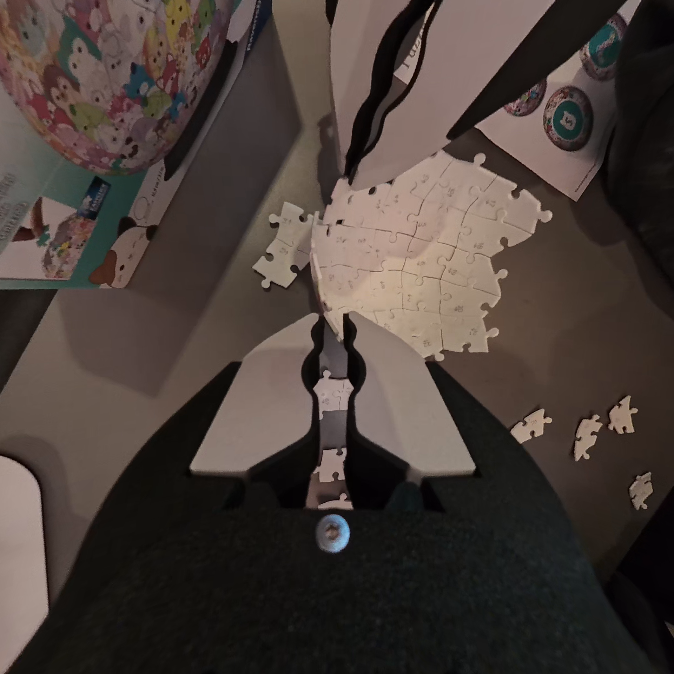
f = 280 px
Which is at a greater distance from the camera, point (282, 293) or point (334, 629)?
point (282, 293)
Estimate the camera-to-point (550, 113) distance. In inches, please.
8.3
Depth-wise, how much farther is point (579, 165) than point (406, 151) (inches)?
4.1
